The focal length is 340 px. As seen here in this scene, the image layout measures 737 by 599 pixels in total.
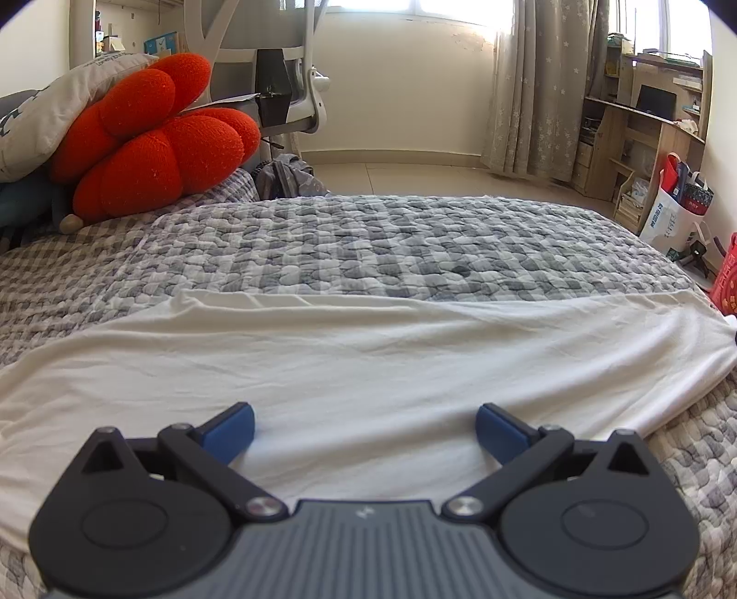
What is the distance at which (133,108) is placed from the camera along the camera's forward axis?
35.2 cm

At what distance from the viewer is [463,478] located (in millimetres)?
128

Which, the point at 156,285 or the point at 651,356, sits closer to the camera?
the point at 651,356

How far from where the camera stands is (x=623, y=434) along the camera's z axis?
0.080 meters

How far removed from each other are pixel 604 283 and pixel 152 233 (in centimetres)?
48.2

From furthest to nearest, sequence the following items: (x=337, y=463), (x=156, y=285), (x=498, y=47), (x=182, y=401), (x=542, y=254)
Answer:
(x=498, y=47)
(x=542, y=254)
(x=156, y=285)
(x=182, y=401)
(x=337, y=463)

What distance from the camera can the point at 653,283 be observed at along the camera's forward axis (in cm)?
26.8

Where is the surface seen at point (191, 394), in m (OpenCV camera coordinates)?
(-0.088, 0.036, 0.159)

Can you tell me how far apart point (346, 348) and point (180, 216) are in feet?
1.012

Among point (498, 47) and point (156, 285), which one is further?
point (498, 47)

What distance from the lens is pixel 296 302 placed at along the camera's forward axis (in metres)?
0.220

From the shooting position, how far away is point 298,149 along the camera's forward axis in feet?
6.154

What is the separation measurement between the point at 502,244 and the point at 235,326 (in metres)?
0.246

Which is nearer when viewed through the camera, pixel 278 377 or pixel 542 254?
pixel 278 377

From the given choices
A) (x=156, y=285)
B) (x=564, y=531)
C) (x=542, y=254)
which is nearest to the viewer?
(x=564, y=531)

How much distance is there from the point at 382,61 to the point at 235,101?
1.606 metres

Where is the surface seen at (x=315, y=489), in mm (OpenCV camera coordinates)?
(-19, 66, 126)

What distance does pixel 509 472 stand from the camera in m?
0.071

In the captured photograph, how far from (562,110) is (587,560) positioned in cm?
247.9

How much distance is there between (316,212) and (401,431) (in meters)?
0.287

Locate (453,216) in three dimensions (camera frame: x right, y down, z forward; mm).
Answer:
(98, -116, 351)

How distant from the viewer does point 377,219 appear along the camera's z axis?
346mm

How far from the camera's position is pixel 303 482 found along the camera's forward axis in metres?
0.128
